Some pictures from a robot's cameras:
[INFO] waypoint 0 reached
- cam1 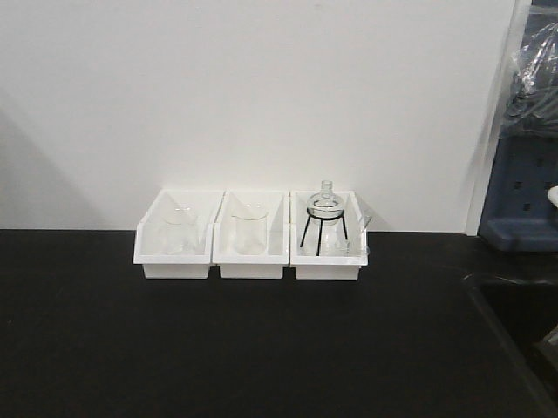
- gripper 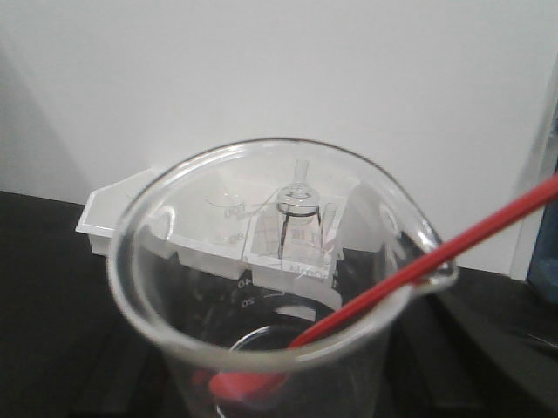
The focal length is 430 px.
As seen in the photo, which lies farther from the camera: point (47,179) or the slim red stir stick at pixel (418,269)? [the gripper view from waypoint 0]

Probably point (47,179).

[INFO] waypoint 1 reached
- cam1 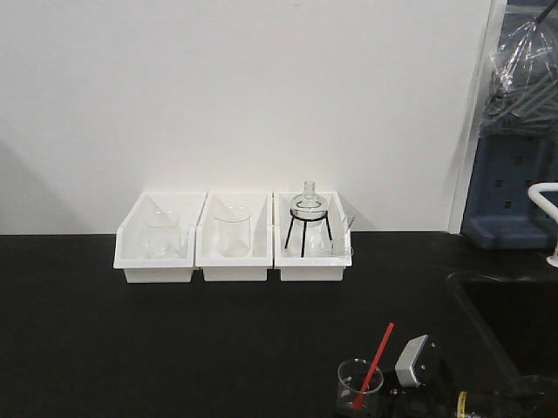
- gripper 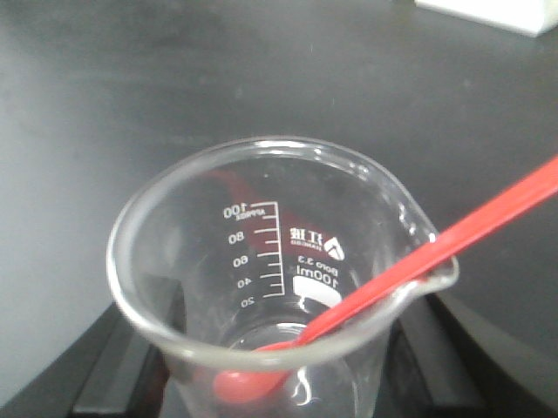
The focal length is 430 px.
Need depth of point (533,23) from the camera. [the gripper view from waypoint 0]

The camera is 25.6in from point (533,23).

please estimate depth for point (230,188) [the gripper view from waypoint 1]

Roughly 4.7in.

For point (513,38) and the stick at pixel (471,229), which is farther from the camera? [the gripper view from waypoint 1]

Point (513,38) is deeper.

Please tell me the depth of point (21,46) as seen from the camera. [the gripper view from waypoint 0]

36.2in.

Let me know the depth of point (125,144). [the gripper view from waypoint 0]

Its depth is about 36.3in.

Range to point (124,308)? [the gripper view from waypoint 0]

About 3.6in.

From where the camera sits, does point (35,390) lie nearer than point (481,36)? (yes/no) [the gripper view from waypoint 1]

yes

